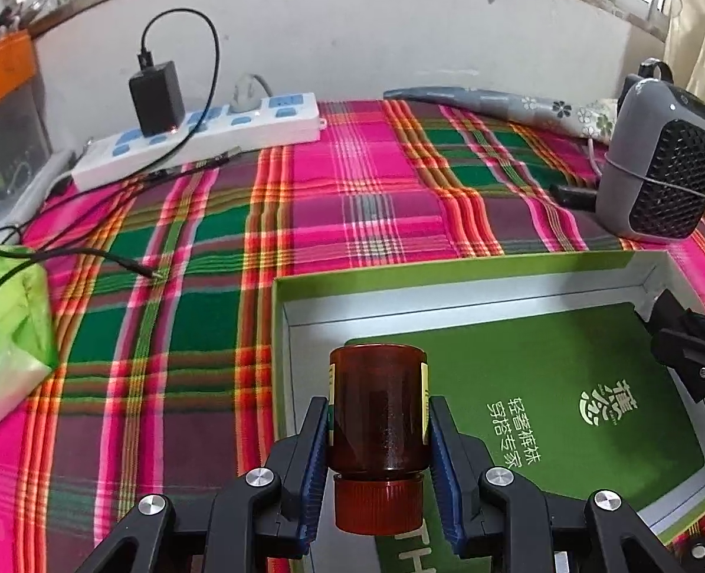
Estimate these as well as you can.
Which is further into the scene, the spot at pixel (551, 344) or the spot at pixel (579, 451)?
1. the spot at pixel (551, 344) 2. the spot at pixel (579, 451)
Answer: 1
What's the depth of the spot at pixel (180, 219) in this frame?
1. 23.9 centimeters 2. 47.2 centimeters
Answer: 1
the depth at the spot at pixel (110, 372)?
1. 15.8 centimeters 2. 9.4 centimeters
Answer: 1
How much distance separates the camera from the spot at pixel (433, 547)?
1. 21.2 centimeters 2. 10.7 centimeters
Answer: 2
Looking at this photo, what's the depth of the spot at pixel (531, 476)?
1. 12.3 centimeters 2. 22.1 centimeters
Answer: 1
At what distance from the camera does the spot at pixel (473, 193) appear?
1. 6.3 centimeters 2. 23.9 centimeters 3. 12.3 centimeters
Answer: 2
